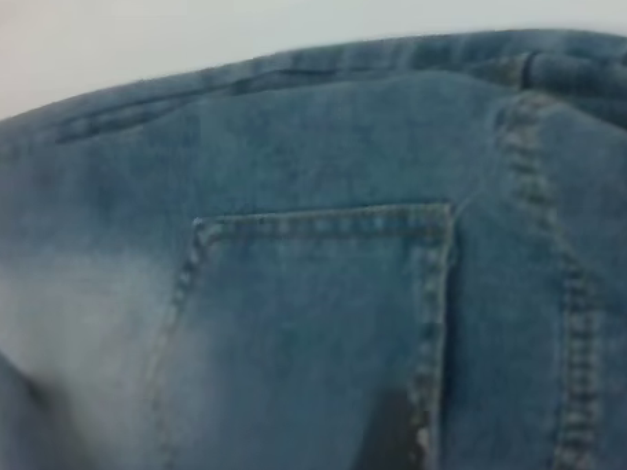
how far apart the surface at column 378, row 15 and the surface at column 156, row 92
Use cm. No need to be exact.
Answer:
Approx. 11 centimetres.
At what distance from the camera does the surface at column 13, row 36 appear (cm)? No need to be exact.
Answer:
Approx. 45 centimetres.
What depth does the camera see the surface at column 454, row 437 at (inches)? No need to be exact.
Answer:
Approx. 9 inches.
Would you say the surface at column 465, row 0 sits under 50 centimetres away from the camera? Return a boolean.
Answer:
True
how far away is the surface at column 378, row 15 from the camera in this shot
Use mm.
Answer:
Approx. 301 millimetres.
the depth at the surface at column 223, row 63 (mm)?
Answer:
Approx. 347 millimetres.
